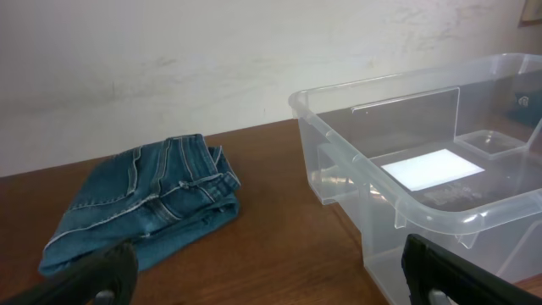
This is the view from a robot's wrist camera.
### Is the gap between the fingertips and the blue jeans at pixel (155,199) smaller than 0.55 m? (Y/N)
Y.

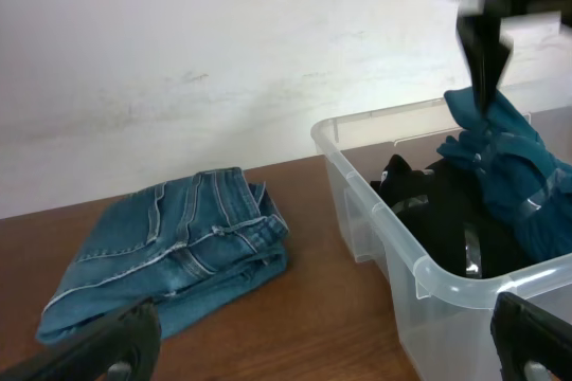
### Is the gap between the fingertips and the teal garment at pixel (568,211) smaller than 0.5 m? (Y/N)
Y.

